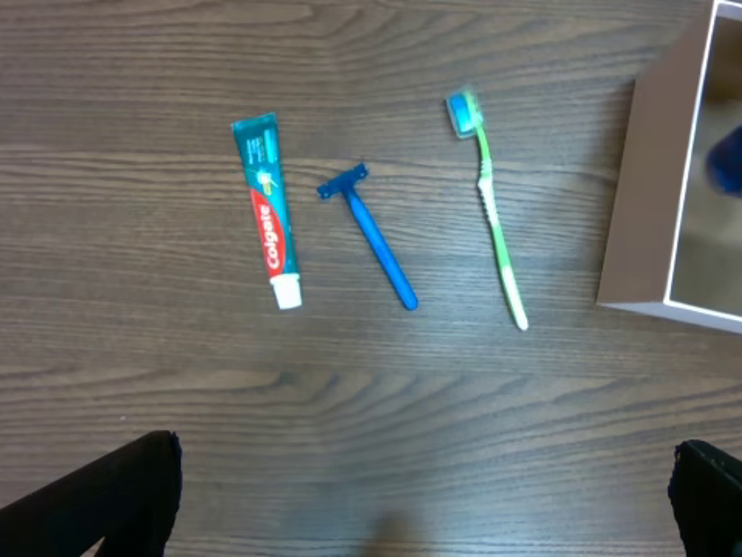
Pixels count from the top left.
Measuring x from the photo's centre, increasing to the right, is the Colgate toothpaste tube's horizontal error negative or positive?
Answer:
Negative
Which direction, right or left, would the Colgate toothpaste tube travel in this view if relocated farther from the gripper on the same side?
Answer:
Left
